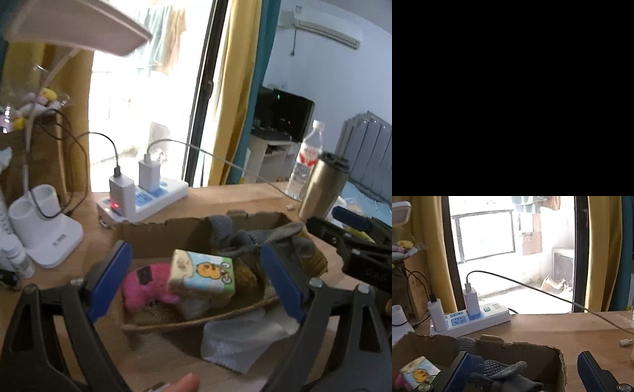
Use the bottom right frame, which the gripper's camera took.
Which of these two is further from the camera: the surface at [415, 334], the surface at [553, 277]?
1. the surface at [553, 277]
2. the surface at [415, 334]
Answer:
1
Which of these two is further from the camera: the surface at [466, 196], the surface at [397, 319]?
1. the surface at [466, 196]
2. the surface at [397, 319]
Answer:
1
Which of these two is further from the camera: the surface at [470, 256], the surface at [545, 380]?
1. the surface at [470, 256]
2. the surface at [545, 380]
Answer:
1
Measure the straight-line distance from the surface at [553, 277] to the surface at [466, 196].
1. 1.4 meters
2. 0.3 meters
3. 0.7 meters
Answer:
1
